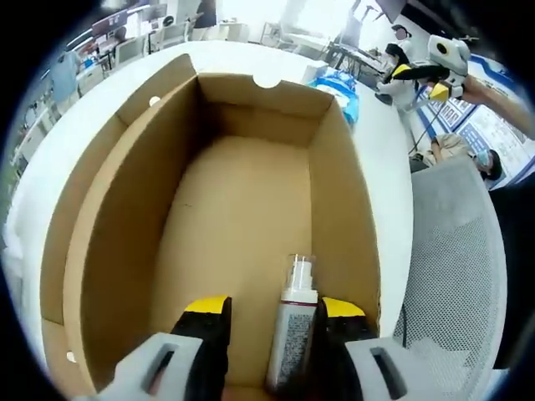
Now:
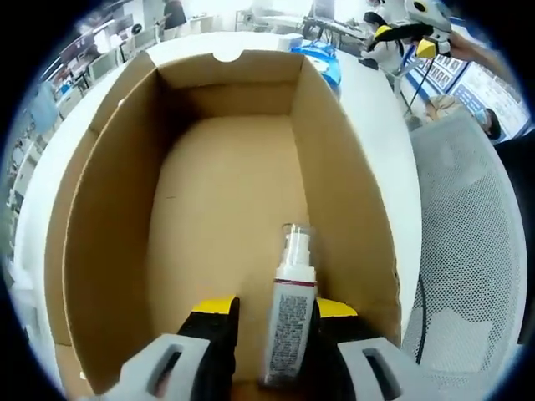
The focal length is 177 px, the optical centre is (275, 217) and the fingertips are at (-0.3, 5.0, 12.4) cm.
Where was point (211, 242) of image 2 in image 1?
[222, 255]
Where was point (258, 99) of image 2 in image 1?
[282, 128]
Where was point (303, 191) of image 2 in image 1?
[310, 223]
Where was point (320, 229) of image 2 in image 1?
[321, 257]
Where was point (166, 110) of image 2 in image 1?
[198, 120]
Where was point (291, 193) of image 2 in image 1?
[298, 222]
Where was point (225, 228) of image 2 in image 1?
[237, 244]
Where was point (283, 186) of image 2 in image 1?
[293, 215]
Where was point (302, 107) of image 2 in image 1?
[321, 145]
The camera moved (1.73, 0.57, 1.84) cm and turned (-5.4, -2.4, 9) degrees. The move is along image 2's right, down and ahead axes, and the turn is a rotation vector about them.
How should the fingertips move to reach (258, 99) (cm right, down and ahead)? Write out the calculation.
Same point in image 1: (282, 128)
Lens distortion: too large to triangulate
Depth ≈ 16.7 cm
Right of the camera ≈ -1.9 cm
Down from the camera ≈ -13.3 cm
Offset = (right, down, depth) − fingertips = (-1.9, -13.3, 16.7) − (-0.3, 5.0, 12.4) = (-1.6, -18.3, 4.3) cm
If I closed now, would that point be between the fingertips? no
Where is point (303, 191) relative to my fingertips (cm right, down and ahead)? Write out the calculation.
Same point in image 1: (310, 223)
Lens distortion: small
With the camera's turn undone = (310, 223) rotated by (5.4, 2.4, -9) degrees = (317, 200)
Shift in x = 317 − 303 = 14 px
Pixels from centre = 317 − 275 = 42 px
Depth = (focal length × move right − pixels from centre × move ahead) ÷ shift = (177 × 1.73 − 42 × 1.84) ÷ 14 = (306.21 − 77.28) ÷ 14 = 228.93 ÷ 14 = 16.4 cm
Right of the camera = (x − centre x) × depth ÷ focal length = (303 − 275) × 16.4 ÷ 177 = 2.6 cm
Down from the camera = (y − centre y) × depth ÷ focal length = (191 − 217) × 16.4 ÷ 177 = -2.4 cm
Offset = (right, down, depth) − fingertips = (2.6, -2.4, 16.4) − (-0.3, 5.0, 12.4) = (2.9, -7.4, 4.0) cm
If I closed now, would that point be between the fingertips? no
